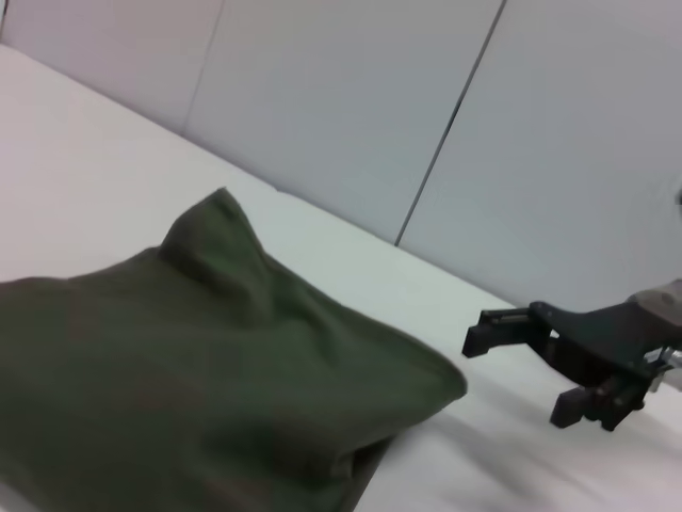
For the surface at <390, 293> versus the surface at <131, 146>, the deeper object is the surface at <131, 146>.
The surface at <567, 235> has a depth from the camera of 808 mm.
The camera sees the surface at <539, 118> at a depth of 804 mm.
From the viewpoint of this photo, the surface at <677, 188> is 760 mm away.
In camera coordinates, the surface at <222, 180> has a depth of 842 mm.
From the lens, the surface at <415, 291> is about 714 mm away.
